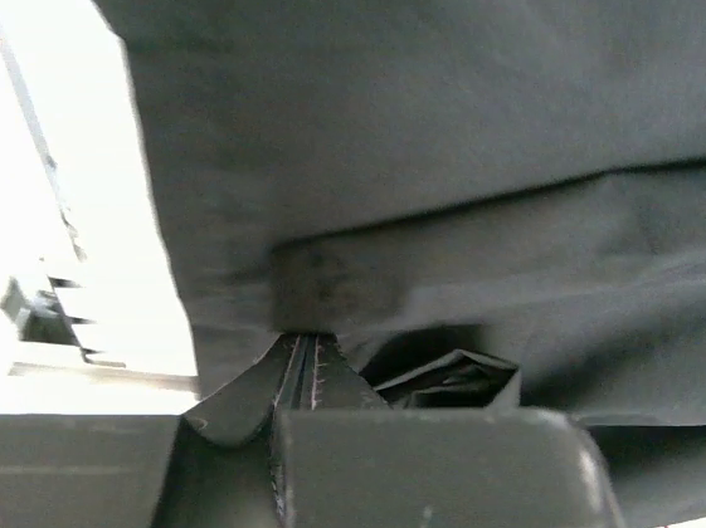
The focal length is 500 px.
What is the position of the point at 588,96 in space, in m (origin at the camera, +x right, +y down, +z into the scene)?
(0.049, -0.035, 0.106)

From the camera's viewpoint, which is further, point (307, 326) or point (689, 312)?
point (689, 312)

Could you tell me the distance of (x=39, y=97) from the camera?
117mm

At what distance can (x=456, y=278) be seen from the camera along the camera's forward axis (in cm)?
13.7

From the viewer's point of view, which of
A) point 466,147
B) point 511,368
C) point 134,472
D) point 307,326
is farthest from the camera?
point 511,368

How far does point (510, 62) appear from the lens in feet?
0.326

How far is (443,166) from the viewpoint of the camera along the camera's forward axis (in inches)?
4.66

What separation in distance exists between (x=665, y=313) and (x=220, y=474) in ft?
0.550

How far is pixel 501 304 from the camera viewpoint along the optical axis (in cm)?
15.0

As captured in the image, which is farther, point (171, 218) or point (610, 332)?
point (610, 332)

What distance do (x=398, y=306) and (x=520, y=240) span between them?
3.7 cm

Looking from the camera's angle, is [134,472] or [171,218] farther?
[171,218]

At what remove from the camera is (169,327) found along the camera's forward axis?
186 mm

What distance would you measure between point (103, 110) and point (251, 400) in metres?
0.083

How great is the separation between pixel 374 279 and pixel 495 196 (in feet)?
0.127

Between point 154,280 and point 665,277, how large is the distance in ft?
0.528

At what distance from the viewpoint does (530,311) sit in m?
0.164

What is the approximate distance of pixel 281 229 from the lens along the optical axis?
13.2 centimetres

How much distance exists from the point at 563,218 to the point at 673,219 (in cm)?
2.8

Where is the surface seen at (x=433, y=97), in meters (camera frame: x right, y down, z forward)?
(0.017, -0.034, 0.104)

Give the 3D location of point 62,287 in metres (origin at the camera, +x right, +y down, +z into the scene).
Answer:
(-0.110, 0.009, 0.180)

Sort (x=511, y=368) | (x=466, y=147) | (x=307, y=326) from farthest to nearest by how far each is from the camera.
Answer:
(x=511, y=368), (x=307, y=326), (x=466, y=147)

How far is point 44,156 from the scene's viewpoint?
0.130 m
